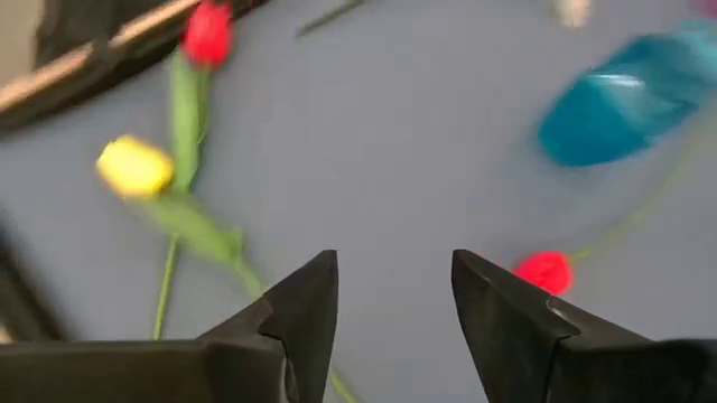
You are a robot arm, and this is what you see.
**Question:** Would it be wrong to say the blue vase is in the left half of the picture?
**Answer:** Yes.

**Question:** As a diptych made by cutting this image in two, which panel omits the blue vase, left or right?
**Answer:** Left.

